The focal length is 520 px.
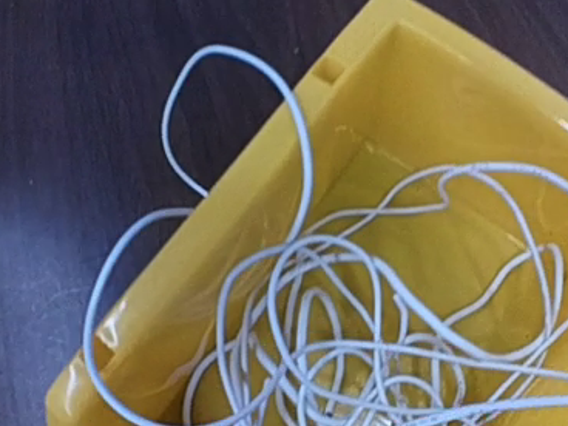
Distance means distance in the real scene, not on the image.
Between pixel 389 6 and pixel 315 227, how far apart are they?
0.09 m

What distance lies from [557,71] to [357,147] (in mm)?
113

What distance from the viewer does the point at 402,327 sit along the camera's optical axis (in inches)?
6.56

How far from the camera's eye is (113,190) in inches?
8.02

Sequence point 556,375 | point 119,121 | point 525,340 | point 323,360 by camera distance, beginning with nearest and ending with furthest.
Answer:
point 556,375, point 323,360, point 525,340, point 119,121

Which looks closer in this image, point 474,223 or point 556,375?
point 556,375

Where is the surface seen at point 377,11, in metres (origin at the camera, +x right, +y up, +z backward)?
(0.025, 0.054, -0.133)

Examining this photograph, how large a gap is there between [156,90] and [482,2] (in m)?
0.16

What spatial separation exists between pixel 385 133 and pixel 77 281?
13.0 cm

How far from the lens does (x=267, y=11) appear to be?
0.749 ft

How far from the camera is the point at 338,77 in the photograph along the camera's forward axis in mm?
128

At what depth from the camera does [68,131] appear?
21.2 centimetres

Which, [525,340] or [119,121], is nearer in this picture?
[525,340]

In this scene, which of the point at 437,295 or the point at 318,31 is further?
the point at 318,31

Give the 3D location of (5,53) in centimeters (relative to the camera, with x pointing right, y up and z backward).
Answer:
(-13.9, 7.8, -22.7)

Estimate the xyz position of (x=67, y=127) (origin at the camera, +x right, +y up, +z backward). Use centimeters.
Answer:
(-9.5, 3.7, -21.3)

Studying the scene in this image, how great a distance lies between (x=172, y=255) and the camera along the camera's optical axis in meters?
0.12

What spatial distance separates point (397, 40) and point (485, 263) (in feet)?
0.32

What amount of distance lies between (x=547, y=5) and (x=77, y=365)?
0.26 meters

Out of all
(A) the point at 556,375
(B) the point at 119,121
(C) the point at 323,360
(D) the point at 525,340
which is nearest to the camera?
(A) the point at 556,375

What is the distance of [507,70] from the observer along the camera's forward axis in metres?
0.13

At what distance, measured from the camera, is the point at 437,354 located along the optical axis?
0.15m

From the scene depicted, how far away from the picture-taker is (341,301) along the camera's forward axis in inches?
6.95
